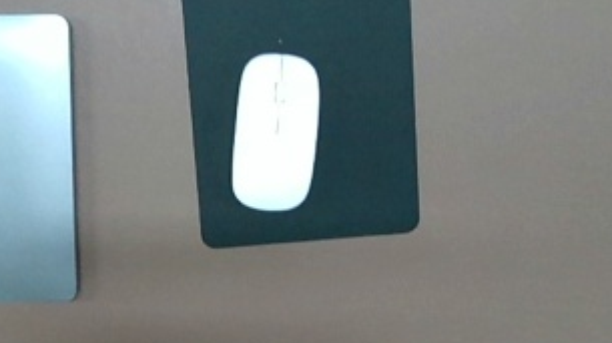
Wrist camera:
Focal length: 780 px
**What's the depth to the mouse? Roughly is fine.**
571 mm

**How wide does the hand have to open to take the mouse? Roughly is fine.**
59 mm

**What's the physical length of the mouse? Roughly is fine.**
116 mm

